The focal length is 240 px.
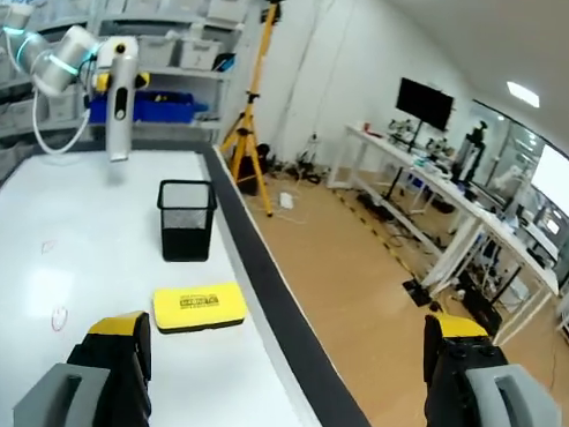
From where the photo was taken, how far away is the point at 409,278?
66.75 inches

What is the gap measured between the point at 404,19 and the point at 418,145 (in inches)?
78.78

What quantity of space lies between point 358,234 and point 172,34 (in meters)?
2.203

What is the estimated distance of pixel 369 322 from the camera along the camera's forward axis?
4.172 feet

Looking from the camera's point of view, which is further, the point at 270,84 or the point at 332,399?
the point at 270,84

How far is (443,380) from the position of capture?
0.050 metres

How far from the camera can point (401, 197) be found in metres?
3.056

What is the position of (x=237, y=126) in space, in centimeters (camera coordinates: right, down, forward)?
(-44.6, -81.7, 215.7)

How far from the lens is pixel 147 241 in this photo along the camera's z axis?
0.342 m

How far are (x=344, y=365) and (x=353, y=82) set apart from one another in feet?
9.655

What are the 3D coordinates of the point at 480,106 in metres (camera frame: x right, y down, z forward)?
(4.410, -2.400, 3.745)

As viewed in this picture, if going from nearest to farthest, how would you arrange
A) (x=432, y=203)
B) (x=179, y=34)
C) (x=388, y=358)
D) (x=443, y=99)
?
(x=388, y=358) < (x=179, y=34) < (x=443, y=99) < (x=432, y=203)

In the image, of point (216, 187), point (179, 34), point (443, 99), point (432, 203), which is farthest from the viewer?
point (432, 203)

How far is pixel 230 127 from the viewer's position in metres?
2.302

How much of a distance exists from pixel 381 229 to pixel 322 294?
45.42 inches

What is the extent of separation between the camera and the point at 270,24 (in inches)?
55.45

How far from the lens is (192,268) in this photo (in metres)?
0.329

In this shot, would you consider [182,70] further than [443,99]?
No

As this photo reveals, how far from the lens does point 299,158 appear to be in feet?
9.667

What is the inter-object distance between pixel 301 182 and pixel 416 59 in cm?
271.1

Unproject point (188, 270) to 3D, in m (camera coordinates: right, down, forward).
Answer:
(-0.137, 0.082, 0.323)

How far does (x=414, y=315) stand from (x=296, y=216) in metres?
1.220
